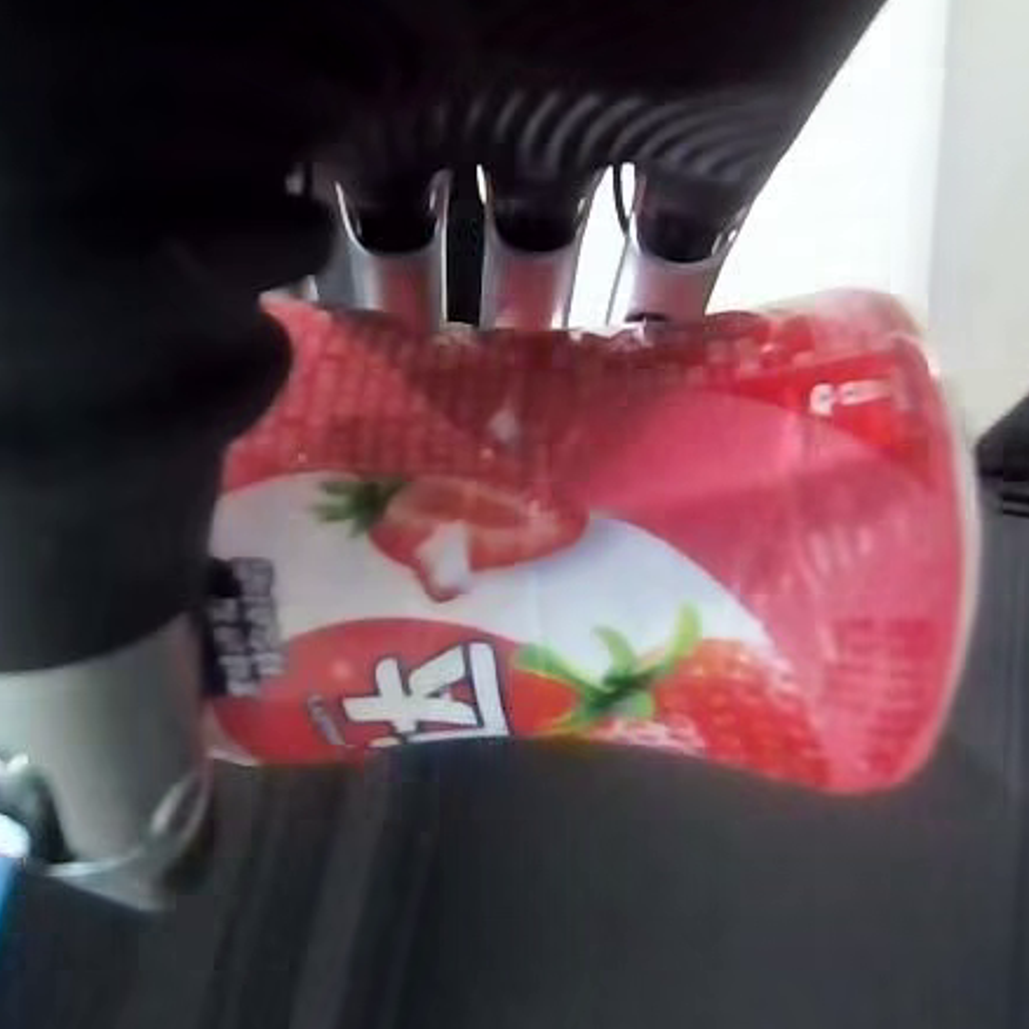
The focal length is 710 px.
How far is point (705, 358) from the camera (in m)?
0.09
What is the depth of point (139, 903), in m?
0.08
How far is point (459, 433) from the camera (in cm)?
8.8
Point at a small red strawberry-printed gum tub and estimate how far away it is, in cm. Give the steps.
Pixel: (670, 539)
Endpoints: (583, 738), (604, 337)
Apparent size = √((604 - 583)² + (738 - 337)²) = 402 px
Actual size ≈ 5.2 cm
Depth = focal length × actual size / apparent size = 710 × 5.2 / 402 = 9.2 cm
